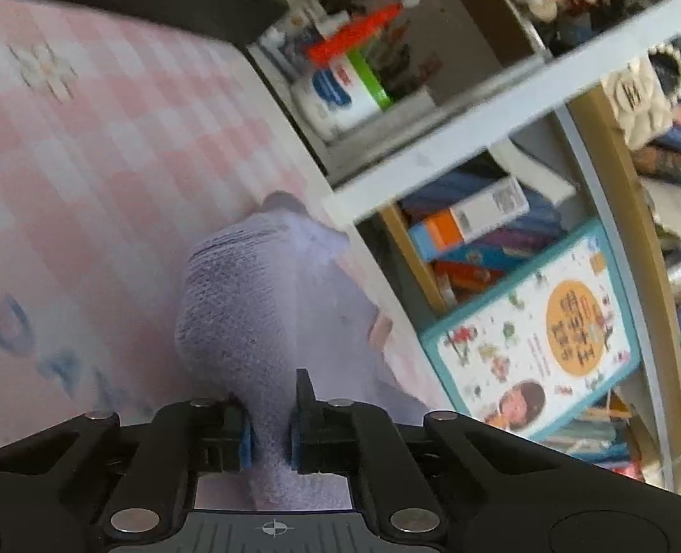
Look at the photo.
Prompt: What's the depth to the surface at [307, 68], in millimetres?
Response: Depth: 545mm.

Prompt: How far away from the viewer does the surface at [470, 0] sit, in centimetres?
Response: It's roughly 61.3cm from the lens.

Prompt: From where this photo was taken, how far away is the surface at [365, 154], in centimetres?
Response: It's 55.4cm away.

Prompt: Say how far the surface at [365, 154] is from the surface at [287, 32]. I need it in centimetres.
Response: Straight line: 20.4cm.

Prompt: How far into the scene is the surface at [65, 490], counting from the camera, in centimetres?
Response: The surface at [65, 490] sits about 5.8cm away.

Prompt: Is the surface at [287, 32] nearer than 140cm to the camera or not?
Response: yep

